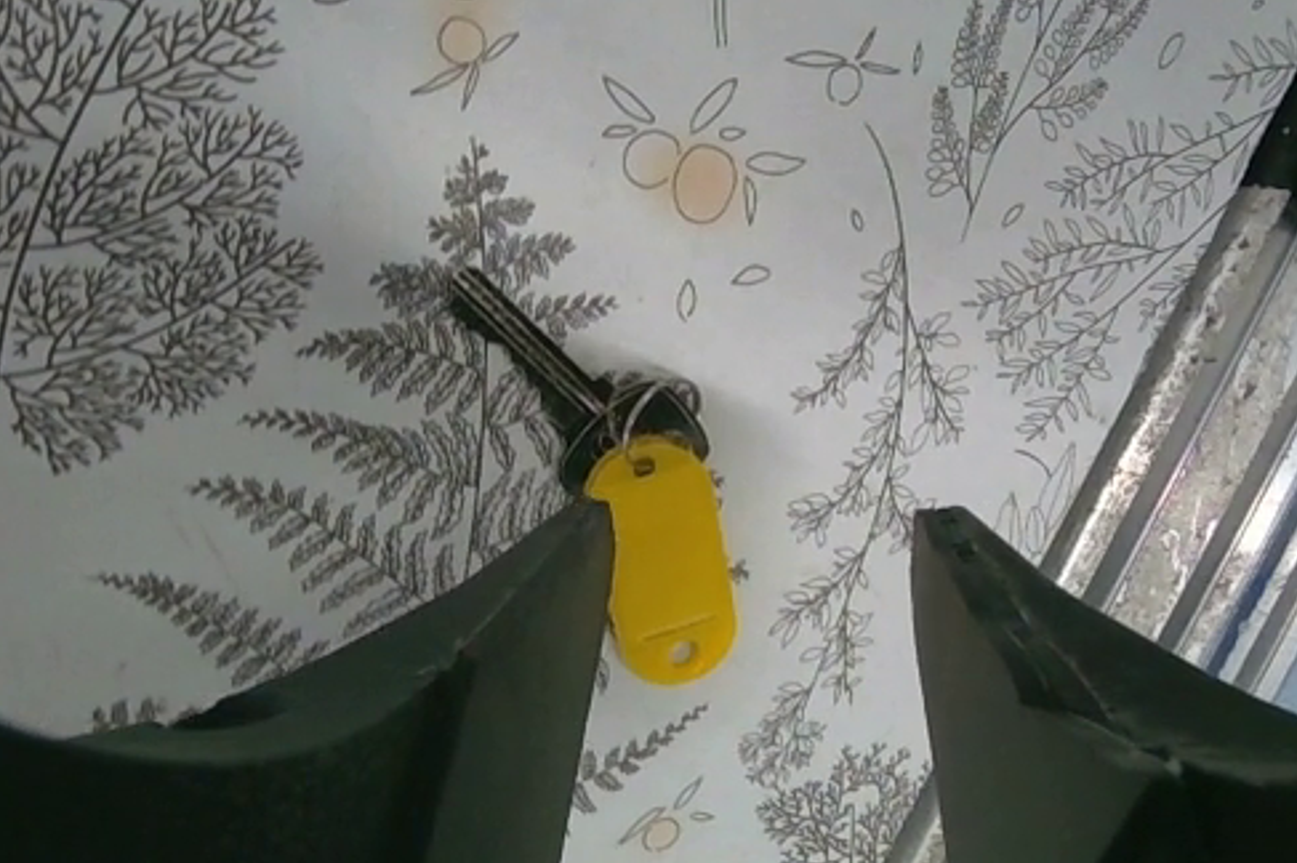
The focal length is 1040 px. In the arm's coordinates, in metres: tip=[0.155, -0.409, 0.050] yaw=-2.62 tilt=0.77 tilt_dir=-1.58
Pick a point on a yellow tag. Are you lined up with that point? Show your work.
Yellow tag: at (672, 595)
Going straight down, the gripper lands at: (673, 464)
Offset right in the image: about -0.001 m
Offset up in the image: about -0.025 m
Image right, in the arm's axes = (cos(yaw), sin(yaw)) = (cos(-2.62), sin(-2.62)) = (-0.867, -0.498)
Image up, in the arm's axes = (-sin(yaw), cos(yaw)) = (0.498, -0.867)
Move = offset right * image right + offset up * image up = -0.001 * (-0.867, -0.498) + (-0.025) * (0.498, -0.867) = (-0.012, 0.022) m
Goal = tip + move = (0.155, -0.409) + (-0.012, 0.022) = (0.143, -0.387) m
Distance to move = sqrt((-0.012)^2 + 0.022^2) = 0.025 m
Lined up (within 0.02 m)? 0.025 >= 0.02, so no
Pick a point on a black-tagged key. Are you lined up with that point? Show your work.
Black-tagged key: at (595, 414)
Going straight down, the gripper lands at: (673, 464)
Offset right in the image: about -0.012 m
Offset up in the image: about 0.009 m
Image right, in the arm's axes = (cos(yaw), sin(yaw)) = (cos(-2.62), sin(-2.62)) = (-0.867, -0.498)
Image up, in the arm's axes = (-sin(yaw), cos(yaw)) = (0.498, -0.867)
Move = offset right * image right + offset up * image up = -0.012 * (-0.867, -0.498) + 0.009 * (0.498, -0.867) = (0.015, -0.002) m
Goal = tip + move = (0.155, -0.409) + (0.015, -0.002) = (0.170, -0.411) m
Distance to move = sqrt(0.015^2 + (-0.002)^2) = 0.015 m
Lined up (within 0.02 m)? 0.015 < 0.02, so yes
